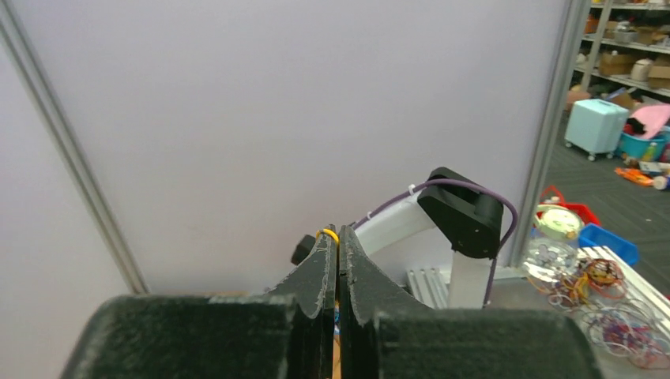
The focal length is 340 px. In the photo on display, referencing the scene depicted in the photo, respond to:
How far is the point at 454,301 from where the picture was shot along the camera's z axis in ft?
1.834

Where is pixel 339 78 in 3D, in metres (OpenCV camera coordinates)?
(-0.004, -0.228, 0.682)

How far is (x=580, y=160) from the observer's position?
3.204 m

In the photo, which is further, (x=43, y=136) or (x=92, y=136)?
(x=92, y=136)

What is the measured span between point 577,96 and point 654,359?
14.189 feet

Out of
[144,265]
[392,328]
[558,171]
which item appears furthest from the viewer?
[558,171]

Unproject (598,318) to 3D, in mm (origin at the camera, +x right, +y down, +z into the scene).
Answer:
(561, 275, 735)

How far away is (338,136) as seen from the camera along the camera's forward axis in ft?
2.439

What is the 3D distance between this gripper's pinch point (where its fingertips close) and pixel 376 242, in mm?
436

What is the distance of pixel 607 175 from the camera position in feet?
9.579

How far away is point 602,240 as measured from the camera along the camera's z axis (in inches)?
67.21

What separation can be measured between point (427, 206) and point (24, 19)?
0.760 m

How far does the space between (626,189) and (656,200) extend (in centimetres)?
19.9

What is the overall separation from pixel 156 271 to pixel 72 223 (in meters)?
0.247

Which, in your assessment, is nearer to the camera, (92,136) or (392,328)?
(392,328)

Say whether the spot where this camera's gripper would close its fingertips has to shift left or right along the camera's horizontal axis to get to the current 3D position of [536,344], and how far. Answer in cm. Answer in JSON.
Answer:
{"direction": "right", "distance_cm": 2.0}

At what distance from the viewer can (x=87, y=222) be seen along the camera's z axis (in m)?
0.760

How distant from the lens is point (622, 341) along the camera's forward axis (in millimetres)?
681

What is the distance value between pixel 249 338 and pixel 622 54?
5.433m

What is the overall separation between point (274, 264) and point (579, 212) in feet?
7.224

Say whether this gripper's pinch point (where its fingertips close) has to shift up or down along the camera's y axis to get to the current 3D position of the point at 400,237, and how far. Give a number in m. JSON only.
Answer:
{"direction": "down", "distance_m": 0.054}

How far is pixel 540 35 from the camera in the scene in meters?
0.661

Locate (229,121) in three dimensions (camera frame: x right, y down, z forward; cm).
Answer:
(-23.4, -14.8, 71.3)

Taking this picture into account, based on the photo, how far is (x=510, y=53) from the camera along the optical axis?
26.58 inches

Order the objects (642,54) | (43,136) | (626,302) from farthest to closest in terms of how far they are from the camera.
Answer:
(642,54) → (626,302) → (43,136)

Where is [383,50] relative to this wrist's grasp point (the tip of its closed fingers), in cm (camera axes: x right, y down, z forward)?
(8.4, -29.4, 51.0)
